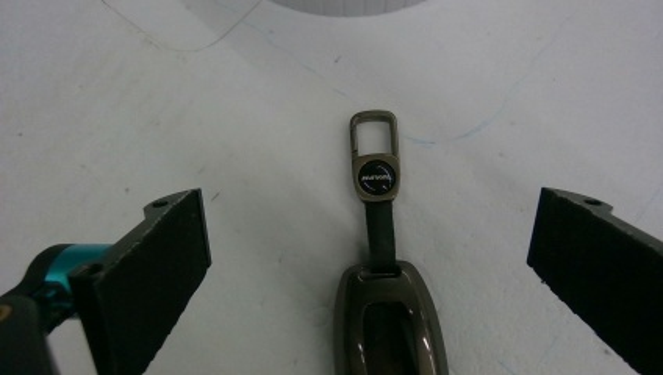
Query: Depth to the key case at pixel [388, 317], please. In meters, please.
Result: about 0.127 m
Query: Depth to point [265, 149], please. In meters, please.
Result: about 0.162 m
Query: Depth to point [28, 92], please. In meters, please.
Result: about 0.178 m
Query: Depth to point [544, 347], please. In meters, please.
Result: about 0.136 m
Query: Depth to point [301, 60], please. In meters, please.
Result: about 0.171 m
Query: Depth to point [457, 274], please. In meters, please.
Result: about 0.144 m
